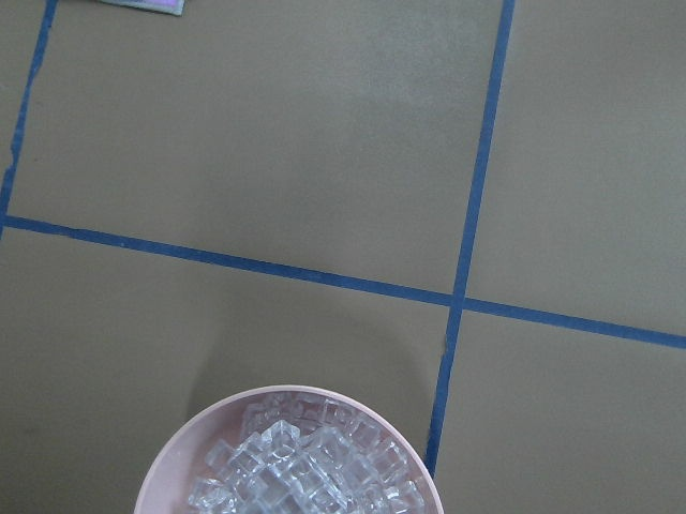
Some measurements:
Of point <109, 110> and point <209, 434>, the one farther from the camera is point <109, 110>.
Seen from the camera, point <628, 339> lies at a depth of 40.5 cm.
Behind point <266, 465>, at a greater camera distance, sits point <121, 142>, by 8.1 cm.
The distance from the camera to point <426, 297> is 41.4 cm.
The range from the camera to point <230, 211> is 42.6 cm.
